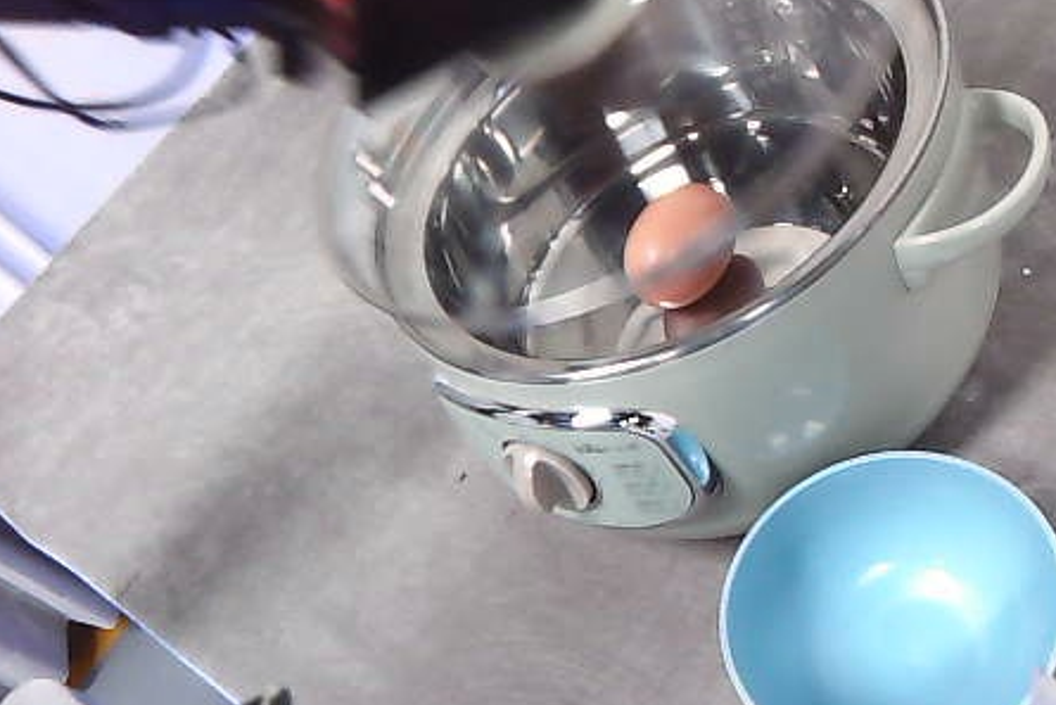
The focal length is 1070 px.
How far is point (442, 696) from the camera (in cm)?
48.3
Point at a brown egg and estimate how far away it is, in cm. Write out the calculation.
Pixel: (677, 248)
Edges: (637, 289), (725, 200)
Span in pixels = sqrt((725 - 637)^2 + (289 - 200)^2) = 125 px
True span ≈ 5.4 cm
Distance = focal length * true span / span in pixels = 1070 * 5.4 / 125 = 46.2 cm
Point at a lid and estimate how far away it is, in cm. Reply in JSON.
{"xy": [772, 77], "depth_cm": 45.4}
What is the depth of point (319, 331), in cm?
64.9
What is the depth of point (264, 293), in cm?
68.7
